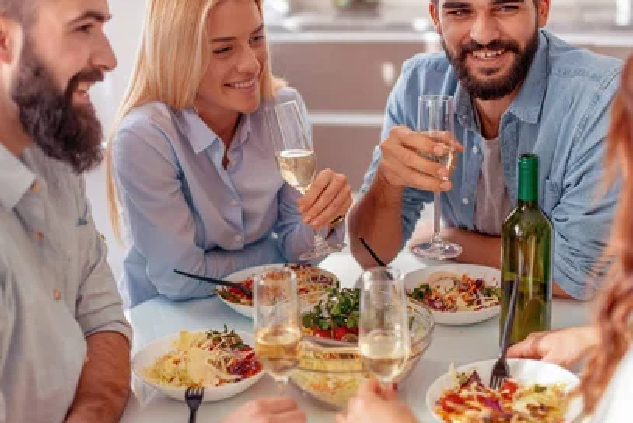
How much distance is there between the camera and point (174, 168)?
7.78ft

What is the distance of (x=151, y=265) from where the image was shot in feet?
7.42

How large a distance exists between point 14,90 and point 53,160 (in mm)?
280

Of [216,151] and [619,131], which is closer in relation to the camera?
[619,131]

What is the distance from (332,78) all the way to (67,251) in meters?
3.37

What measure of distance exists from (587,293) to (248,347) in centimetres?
72

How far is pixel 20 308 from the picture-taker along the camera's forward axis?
149 centimetres

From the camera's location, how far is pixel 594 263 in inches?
81.5

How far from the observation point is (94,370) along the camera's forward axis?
1679mm

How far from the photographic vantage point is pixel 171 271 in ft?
7.18

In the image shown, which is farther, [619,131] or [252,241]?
[252,241]

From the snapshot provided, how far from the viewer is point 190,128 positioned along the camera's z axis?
243cm

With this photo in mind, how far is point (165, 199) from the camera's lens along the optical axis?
91.3 inches

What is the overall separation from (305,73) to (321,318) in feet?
11.0

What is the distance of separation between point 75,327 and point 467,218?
1.16 m

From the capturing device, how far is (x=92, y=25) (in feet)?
5.15

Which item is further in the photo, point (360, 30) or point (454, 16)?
point (360, 30)

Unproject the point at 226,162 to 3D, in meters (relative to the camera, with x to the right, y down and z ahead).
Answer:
(-0.23, -0.12, 2.55)

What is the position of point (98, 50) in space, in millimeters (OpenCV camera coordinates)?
(-342, -253, 1581)

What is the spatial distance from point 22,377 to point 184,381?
0.86 ft

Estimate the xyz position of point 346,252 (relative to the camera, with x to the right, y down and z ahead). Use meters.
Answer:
(0.07, 0.10, 2.44)

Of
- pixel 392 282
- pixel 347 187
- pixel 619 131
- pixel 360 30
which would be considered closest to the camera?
pixel 619 131

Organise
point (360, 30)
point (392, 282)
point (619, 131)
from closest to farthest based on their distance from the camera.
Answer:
1. point (619, 131)
2. point (392, 282)
3. point (360, 30)
